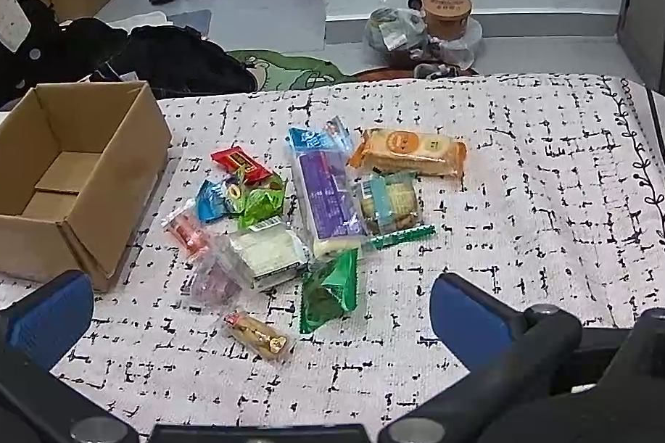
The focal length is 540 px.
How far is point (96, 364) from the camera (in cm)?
40.4
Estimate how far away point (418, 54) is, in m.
1.392
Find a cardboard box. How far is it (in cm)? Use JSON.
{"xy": [54, 196], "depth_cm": 58.2}
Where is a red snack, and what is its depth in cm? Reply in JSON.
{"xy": [235, 160], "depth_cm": 55.7}
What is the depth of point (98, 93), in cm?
57.0
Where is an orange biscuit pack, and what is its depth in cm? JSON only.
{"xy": [383, 150], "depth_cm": 49.5}
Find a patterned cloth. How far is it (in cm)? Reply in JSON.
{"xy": [585, 209], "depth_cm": 41.1}
